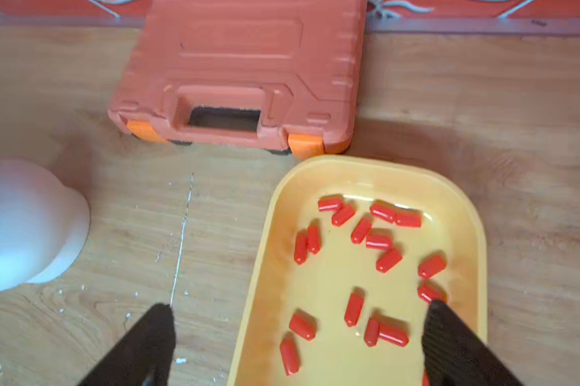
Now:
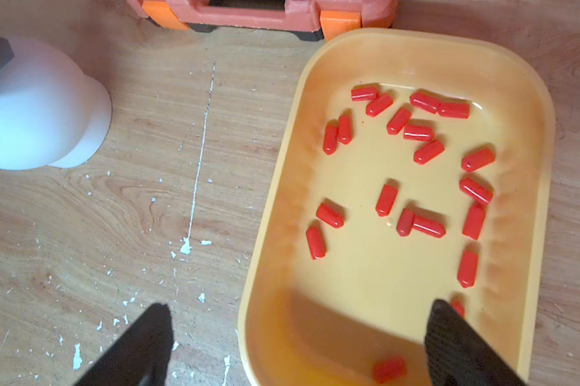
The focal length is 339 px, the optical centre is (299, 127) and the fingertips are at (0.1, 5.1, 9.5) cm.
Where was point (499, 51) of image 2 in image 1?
[435, 177]
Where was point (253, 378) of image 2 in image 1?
out of view
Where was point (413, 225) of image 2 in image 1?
[379, 334]
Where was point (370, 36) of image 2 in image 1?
[331, 161]
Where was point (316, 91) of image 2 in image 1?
[287, 204]
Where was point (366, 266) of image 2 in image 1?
[338, 379]
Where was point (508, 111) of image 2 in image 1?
[452, 222]
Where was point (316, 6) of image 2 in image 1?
[284, 131]
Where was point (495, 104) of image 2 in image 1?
[441, 214]
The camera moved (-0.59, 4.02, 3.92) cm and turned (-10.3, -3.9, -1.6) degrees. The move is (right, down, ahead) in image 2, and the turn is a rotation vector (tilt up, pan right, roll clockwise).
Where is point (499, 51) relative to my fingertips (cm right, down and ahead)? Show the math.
Match in image 1: (435, 177)
Lens distortion: small, but non-square pixels can throw off triangulation
Depth ≈ 22.6 cm
Right of the camera ≈ 13.3 cm
Down from the camera ≈ -4.7 cm
From the fingertips = (right, down, depth) − fingertips = (13.3, -4.7, 22.6) − (0.1, 5.1, 9.5) = (13.2, -9.8, 13.1) cm
Would the fingertips close on that exact spot? no
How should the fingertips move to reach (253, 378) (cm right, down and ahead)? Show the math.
Match in image 1: out of view, so can't triangulate
Depth ≈ 21.5 cm
Right of the camera ≈ -2.9 cm
Down from the camera ≈ 14.9 cm
From the fingertips = (right, down, depth) − fingertips = (-2.9, 14.9, 21.5) − (0.1, 5.1, 9.5) = (-3.0, 9.8, 12.0) cm
Would the fingertips close on that exact spot? no
